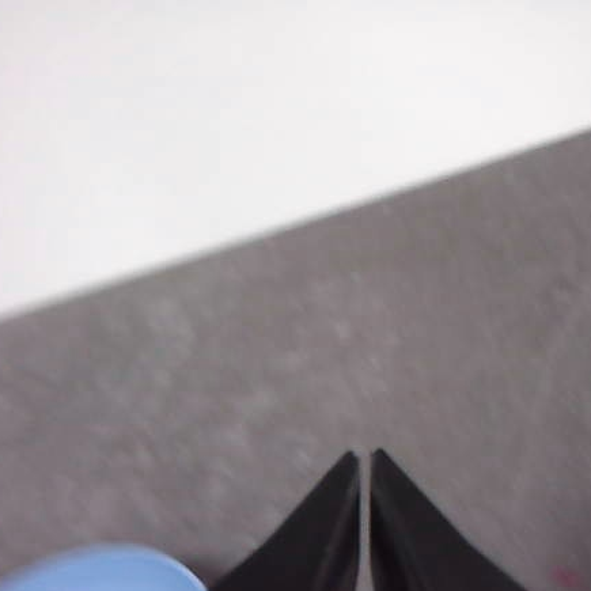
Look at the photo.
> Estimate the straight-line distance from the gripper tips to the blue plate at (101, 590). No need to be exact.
That's about 26 centimetres.
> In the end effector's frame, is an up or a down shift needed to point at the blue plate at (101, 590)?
It's down in the gripper's frame.
